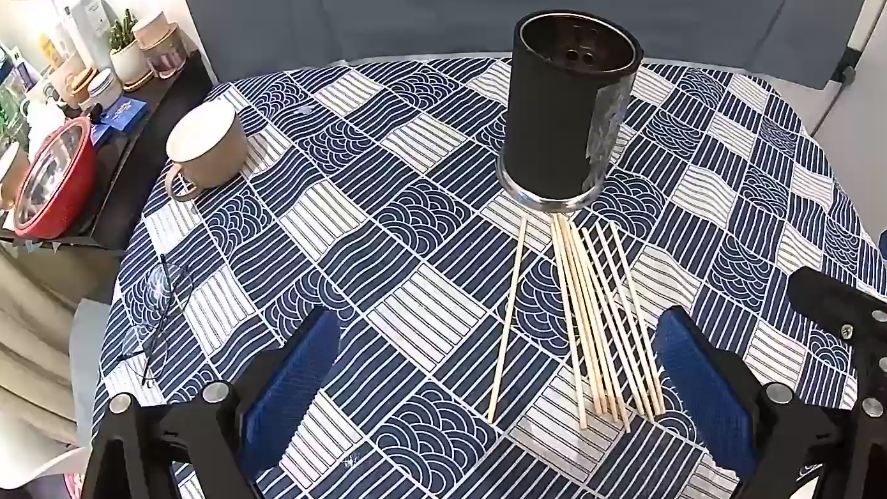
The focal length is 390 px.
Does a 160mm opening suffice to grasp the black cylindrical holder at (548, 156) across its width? yep
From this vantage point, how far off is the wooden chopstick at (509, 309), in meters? about 0.320m
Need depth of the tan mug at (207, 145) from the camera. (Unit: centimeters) about 33.7cm
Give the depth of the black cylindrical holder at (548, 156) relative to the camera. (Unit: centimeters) about 33.8cm
